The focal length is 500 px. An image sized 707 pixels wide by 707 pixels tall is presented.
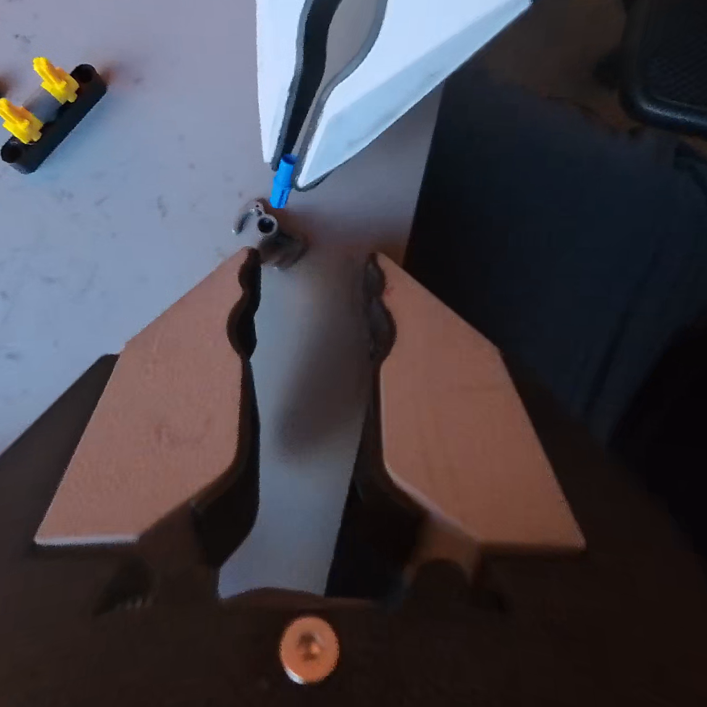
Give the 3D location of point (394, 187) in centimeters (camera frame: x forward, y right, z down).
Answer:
(15.7, 1.2, -5.5)

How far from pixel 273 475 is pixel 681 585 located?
10.5 centimetres

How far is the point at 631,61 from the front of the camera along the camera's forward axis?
0.720ft

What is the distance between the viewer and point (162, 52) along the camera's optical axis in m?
0.150

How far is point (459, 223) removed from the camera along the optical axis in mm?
250

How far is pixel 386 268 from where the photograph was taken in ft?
0.394

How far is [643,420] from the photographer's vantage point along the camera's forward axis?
0.785 ft

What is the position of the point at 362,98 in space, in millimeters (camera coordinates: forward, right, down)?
(105, 2, -57)

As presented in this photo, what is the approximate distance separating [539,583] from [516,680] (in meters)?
0.014

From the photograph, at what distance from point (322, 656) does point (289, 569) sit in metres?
0.100

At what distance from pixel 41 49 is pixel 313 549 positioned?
179mm

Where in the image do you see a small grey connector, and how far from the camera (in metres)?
[267, 229], 0.148 metres

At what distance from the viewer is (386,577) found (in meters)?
0.166

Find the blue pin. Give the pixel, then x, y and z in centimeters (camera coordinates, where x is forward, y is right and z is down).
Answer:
(281, 182), at (12.7, -2.0, -4.6)

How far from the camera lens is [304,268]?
0.153 metres

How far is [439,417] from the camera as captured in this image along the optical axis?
84 millimetres
